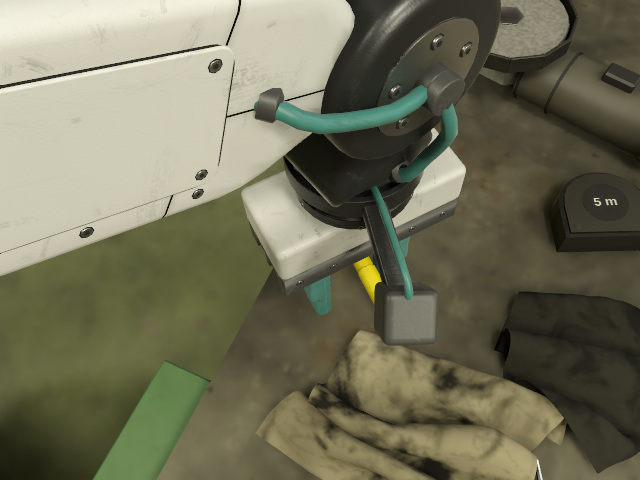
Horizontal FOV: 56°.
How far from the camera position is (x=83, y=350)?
147.6 centimetres

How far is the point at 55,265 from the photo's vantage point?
159.5 centimetres

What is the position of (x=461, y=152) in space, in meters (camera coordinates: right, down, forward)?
(0.143, -0.088, 0.609)

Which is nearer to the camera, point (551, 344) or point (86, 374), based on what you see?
point (551, 344)

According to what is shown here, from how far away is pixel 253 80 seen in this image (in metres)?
0.168

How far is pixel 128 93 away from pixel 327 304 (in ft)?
0.928

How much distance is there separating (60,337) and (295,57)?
1496 mm

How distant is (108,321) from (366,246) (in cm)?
131.6

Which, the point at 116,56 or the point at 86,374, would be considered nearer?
the point at 116,56

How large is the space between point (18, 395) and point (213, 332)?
0.475 m

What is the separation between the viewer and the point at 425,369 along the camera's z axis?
0.487 m

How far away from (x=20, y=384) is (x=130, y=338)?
0.272 meters

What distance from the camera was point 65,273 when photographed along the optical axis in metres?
1.582

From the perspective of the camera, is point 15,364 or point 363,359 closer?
point 363,359

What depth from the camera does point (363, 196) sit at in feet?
0.918

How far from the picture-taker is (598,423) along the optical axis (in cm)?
45.4

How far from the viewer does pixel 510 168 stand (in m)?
0.597

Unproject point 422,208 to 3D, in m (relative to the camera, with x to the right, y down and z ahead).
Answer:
(0.055, -0.017, 0.326)

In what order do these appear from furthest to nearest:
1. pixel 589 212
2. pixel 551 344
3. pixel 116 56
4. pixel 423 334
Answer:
pixel 589 212
pixel 551 344
pixel 423 334
pixel 116 56

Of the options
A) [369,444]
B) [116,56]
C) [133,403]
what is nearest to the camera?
[116,56]

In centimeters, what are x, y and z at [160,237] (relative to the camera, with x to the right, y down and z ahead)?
(-42.8, -0.7, 162.3)

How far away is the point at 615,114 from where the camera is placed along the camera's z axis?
0.562 metres

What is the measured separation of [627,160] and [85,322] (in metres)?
1.308
